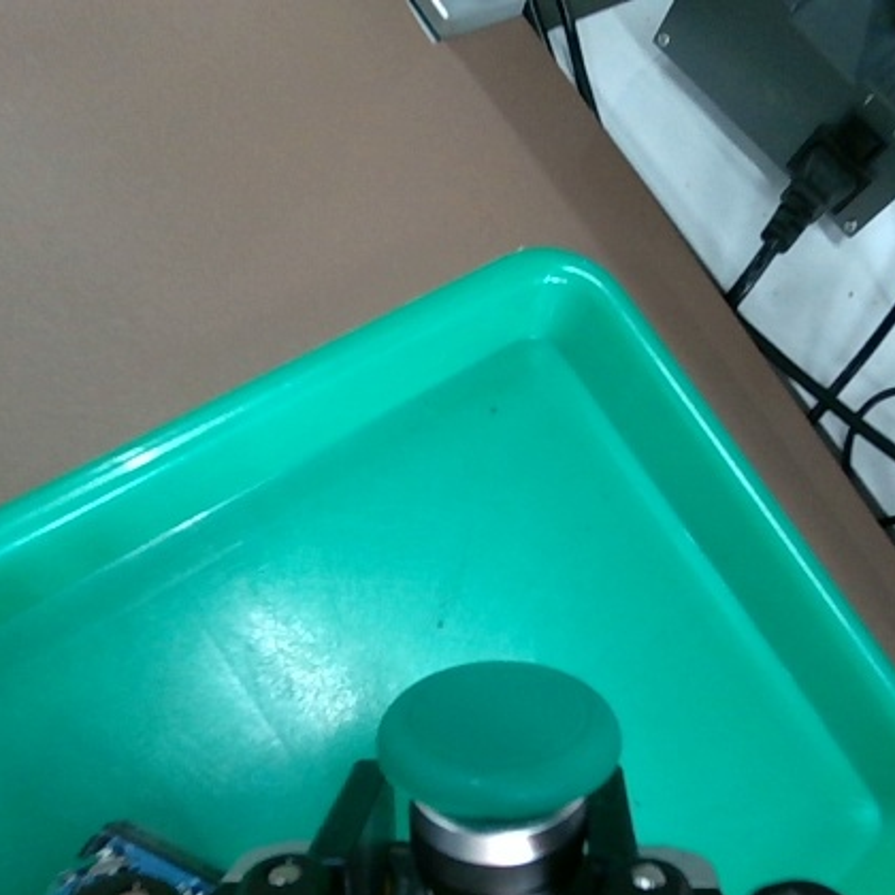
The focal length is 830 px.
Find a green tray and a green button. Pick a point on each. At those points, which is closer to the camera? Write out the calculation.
Green tray: at (169, 644), depth ≈ 23.1 cm
Green button: at (495, 740), depth ≈ 12.6 cm
Comparison: 12.6 < 23.1
Closer: green button
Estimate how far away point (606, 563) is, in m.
0.28
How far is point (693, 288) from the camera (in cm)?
31.9
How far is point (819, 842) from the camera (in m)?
0.27
